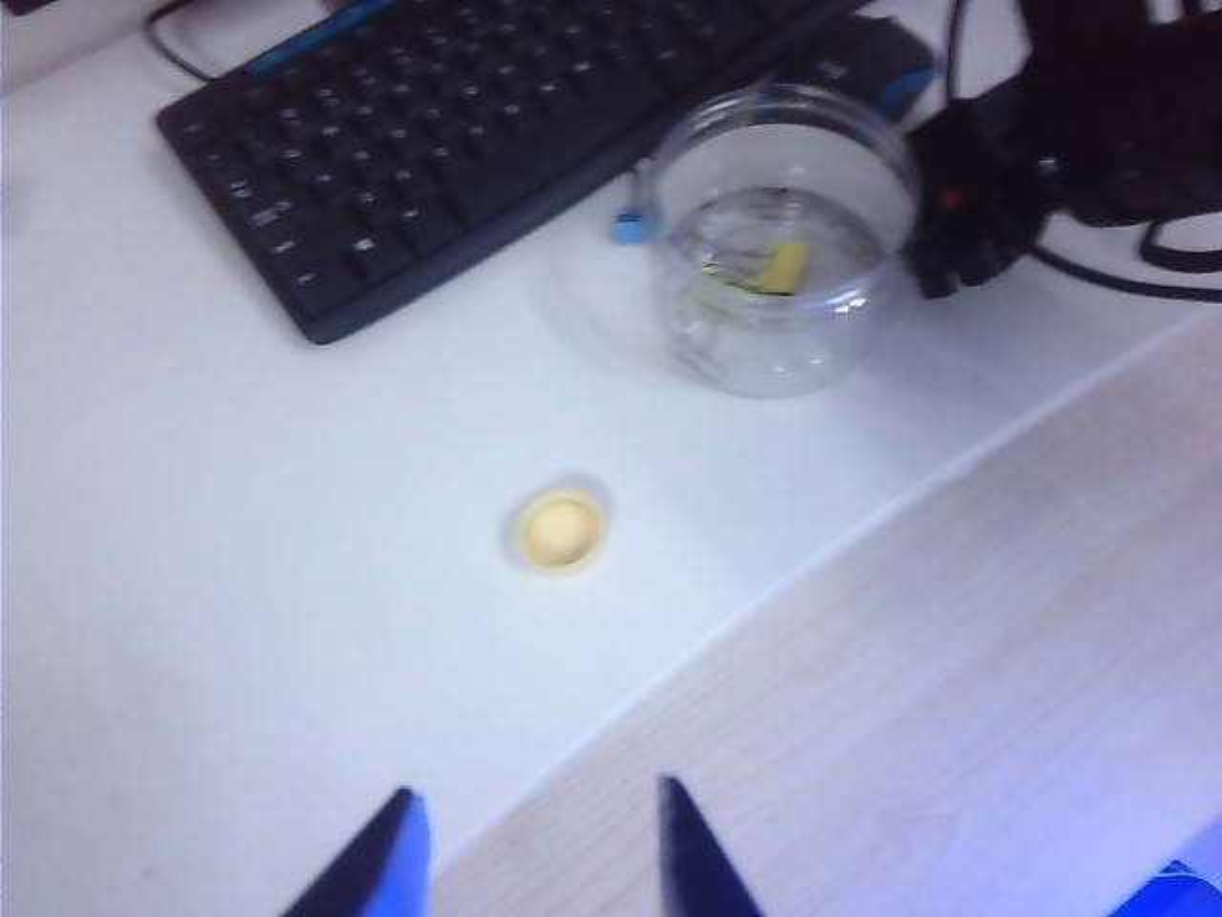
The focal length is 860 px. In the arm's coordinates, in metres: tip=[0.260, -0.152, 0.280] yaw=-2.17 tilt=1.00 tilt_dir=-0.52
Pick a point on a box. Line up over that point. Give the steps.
Box: at (781, 352)
Going straight down, the gripper lands at: (665, 890)
Error right in the image ≈ 0.047 m
Error up in the image ≈ 0.178 m
Image right, in the arm's axes = (cos(yaw), sin(yaw)) = (cos(-2.17), sin(-2.17)) = (-0.564, -0.826)
Image up, in the arm's axes = (-sin(yaw), cos(yaw)) = (0.826, -0.564)
Move = error right * image right + error up * image up = 0.047 * (-0.564, -0.826) + 0.178 * (0.826, -0.564) = (0.121, -0.139) m
Goal = tip + move = (0.260, -0.152) + (0.121, -0.139) = (0.381, -0.291) m
Distance to move = sqrt(0.121^2 + (-0.139)^2) = 0.184 m
Lined up before the move (within 0.02 m)? 0.184 >= 0.02, so no
